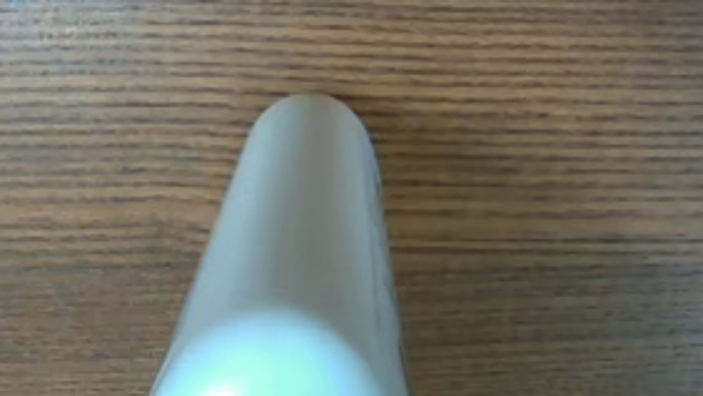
The range from the camera to the spot at pixel [584, 26] is 0.156m.
Measured point to point, the spot at pixel [512, 295] and the spot at pixel [362, 153] are 0.059m apart.
The picture puts the spot at pixel [616, 295] at a depth of 0.177m.
Of the spot at pixel [362, 153] and the spot at pixel [412, 198], the lower depth value goes to the spot at pixel [362, 153].
